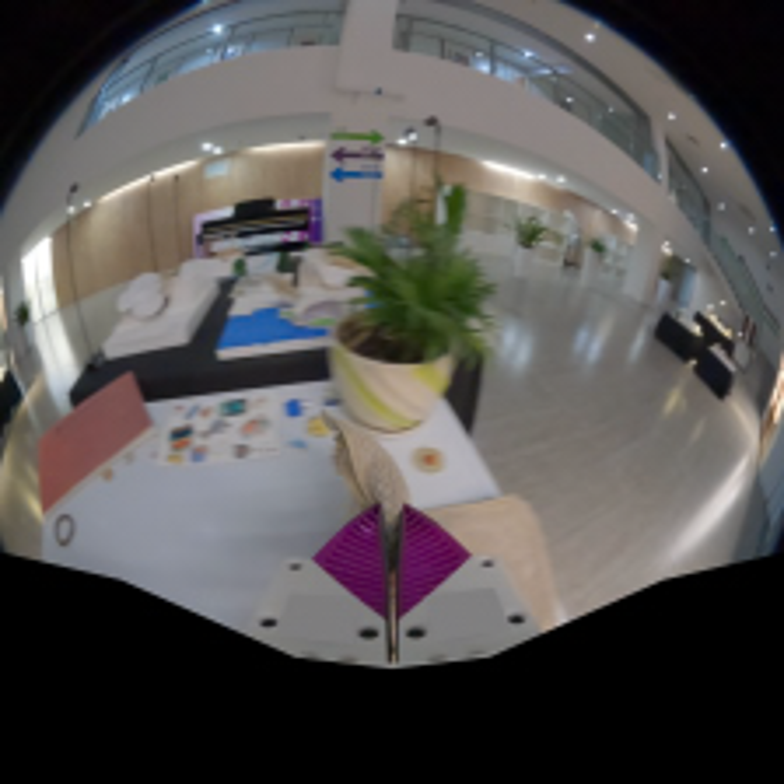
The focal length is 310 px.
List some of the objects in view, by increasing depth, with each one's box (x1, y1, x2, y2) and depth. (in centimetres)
potted green plant: [329, 186, 494, 434]; 43.1 cm
round wooden coaster: [413, 448, 444, 472]; 43.7 cm
colorful sticker sheet: [158, 388, 280, 466]; 44.8 cm
white pillow: [130, 290, 164, 318]; 66.5 cm
blue mat: [217, 308, 329, 350]; 71.4 cm
potted green plant: [511, 217, 553, 276]; 412.2 cm
potted green plant: [581, 238, 606, 280]; 482.6 cm

